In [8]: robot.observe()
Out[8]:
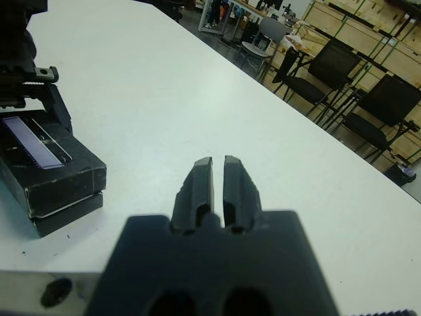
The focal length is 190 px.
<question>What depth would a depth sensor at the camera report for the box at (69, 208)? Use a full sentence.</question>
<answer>From the lens, the box at (69, 208) is about 150mm away.</answer>
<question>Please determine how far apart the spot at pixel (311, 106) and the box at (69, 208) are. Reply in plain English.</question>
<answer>Straight-line distance, the spot at pixel (311, 106) to the box at (69, 208): 2549mm.</answer>
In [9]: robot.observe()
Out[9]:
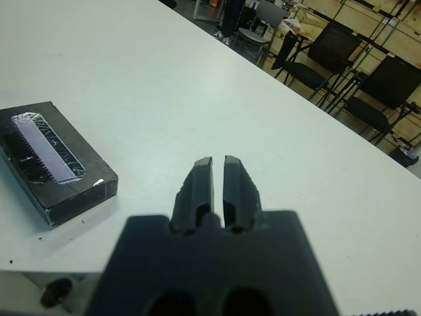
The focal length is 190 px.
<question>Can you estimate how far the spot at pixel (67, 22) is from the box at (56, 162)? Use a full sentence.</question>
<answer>distance from the box at (56, 162) to the spot at pixel (67, 22) is roughly 390mm</answer>
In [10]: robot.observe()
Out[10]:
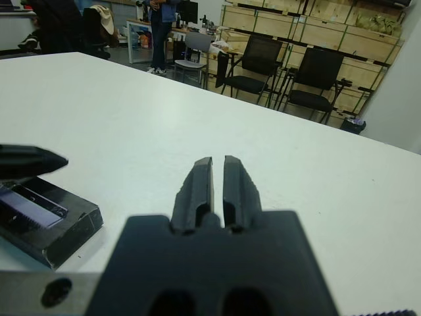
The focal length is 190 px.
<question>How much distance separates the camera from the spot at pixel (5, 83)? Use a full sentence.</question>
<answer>The spot at pixel (5, 83) is at a depth of 430mm.</answer>
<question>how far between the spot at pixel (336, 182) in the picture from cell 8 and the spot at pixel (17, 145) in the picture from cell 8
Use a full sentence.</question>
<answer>The spot at pixel (336, 182) in the picture from cell 8 and the spot at pixel (17, 145) in the picture from cell 8 are 420mm apart.</answer>
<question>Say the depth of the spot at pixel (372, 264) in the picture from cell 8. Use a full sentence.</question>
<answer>The spot at pixel (372, 264) in the picture from cell 8 appears at a camera distance of 248mm.</answer>
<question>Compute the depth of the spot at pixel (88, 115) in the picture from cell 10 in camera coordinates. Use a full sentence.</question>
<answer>The range from the camera to the spot at pixel (88, 115) in the picture from cell 10 is 366mm.</answer>
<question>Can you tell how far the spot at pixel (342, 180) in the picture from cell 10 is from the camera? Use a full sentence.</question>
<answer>The range from the camera to the spot at pixel (342, 180) in the picture from cell 10 is 326mm.</answer>
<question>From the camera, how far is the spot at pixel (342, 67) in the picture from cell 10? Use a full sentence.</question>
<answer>The camera is separated from the spot at pixel (342, 67) in the picture from cell 10 by 2009mm.</answer>
